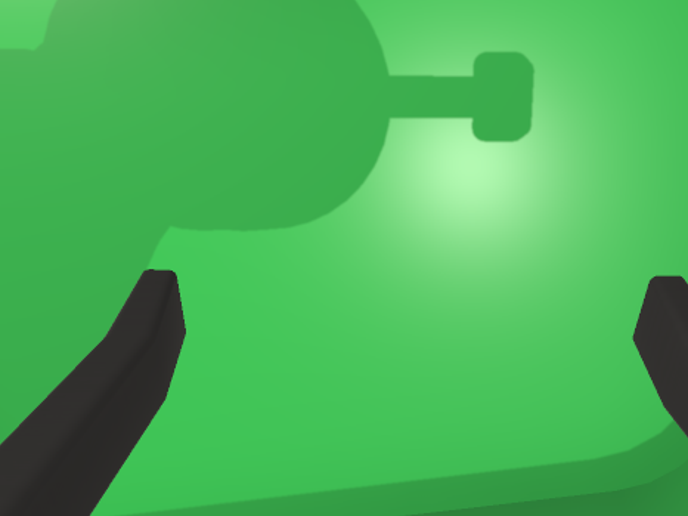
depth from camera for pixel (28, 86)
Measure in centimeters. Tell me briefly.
Pixel (28, 86) lies at roughly 21.0 cm from the camera.
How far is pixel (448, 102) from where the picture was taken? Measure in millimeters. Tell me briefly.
Looking through the camera, pixel (448, 102) is about 210 mm away.
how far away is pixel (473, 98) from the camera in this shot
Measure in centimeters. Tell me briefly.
In this image, the depth of pixel (473, 98) is roughly 21.0 cm.
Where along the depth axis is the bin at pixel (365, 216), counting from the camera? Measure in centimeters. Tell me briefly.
Along the camera's viewing axis, the bin at pixel (365, 216) is 22.3 cm out.
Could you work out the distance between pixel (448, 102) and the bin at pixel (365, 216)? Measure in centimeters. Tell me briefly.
The real-world distance between pixel (448, 102) and the bin at pixel (365, 216) is approximately 4.2 cm.
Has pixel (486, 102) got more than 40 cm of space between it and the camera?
nope
